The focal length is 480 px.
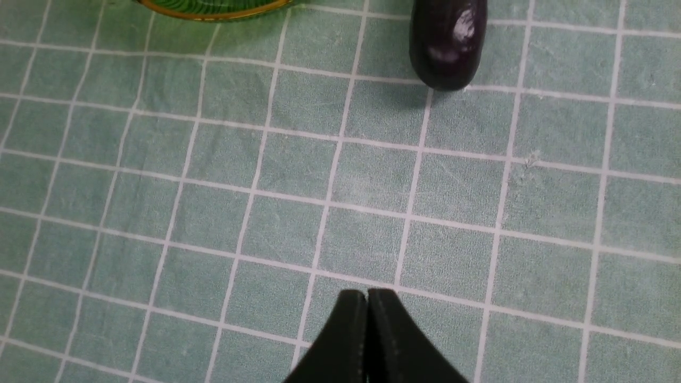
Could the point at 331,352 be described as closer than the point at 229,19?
Yes

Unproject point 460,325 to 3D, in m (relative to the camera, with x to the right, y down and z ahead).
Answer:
(0.057, 0.066, 0.254)

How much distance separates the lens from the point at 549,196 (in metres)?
0.257

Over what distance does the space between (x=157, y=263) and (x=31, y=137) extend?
5.35 inches

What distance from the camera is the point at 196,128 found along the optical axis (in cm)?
30.8

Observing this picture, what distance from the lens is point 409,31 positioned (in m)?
0.264

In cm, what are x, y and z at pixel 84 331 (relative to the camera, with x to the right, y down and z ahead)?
(-16.3, 8.0, 29.7)

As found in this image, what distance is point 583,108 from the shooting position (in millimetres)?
262

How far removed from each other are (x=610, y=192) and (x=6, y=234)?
1.223 ft

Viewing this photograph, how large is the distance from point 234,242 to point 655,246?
0.742ft

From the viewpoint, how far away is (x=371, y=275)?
268mm

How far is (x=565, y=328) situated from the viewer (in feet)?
0.799

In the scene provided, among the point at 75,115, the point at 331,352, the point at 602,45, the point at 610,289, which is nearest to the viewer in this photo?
the point at 331,352

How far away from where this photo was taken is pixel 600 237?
0.248 metres

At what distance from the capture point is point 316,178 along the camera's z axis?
0.285 m

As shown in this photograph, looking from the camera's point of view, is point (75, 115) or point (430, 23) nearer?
point (430, 23)

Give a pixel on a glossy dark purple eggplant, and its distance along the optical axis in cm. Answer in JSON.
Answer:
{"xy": [447, 42], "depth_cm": 24.9}

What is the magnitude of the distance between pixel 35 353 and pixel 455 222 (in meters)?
0.270
